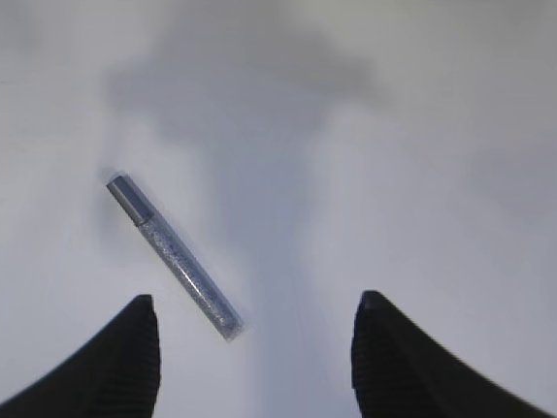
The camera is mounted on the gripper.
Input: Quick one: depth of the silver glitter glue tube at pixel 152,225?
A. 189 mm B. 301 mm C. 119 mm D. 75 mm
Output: B. 301 mm
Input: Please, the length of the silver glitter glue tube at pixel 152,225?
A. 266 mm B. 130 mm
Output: B. 130 mm
